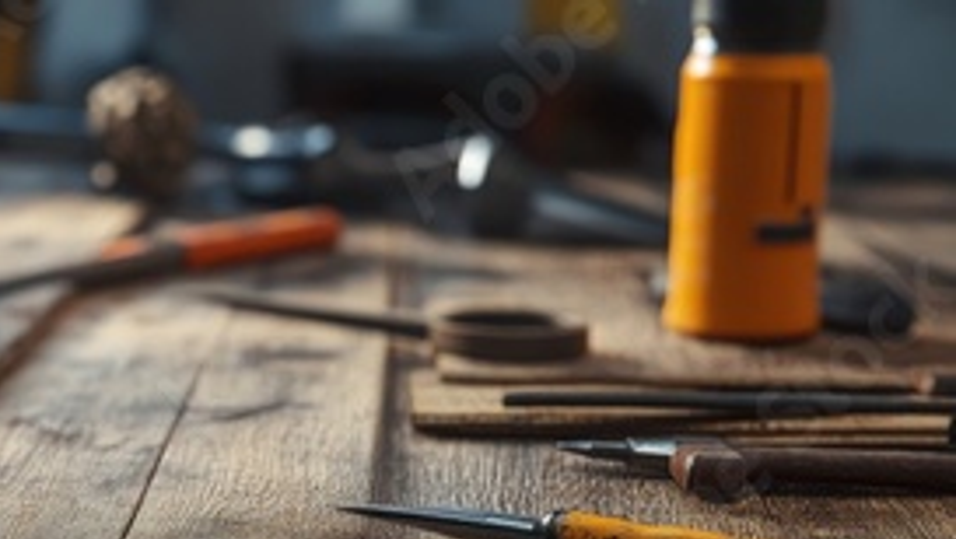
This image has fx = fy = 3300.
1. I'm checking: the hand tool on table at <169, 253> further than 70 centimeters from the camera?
yes
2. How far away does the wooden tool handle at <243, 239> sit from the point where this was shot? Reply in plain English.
148.6 centimeters or so.
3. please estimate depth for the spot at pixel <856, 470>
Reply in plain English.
It's roughly 107.3 centimeters from the lens.
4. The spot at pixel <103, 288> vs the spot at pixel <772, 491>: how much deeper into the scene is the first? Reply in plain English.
Just about 33.8 centimeters.
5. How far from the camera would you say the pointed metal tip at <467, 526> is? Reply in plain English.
Approximately 101.2 centimeters.
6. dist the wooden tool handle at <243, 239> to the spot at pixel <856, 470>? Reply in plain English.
I get 46.3 centimeters.
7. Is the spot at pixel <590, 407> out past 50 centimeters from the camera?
yes
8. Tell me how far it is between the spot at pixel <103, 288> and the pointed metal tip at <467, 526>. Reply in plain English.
42.9 centimeters
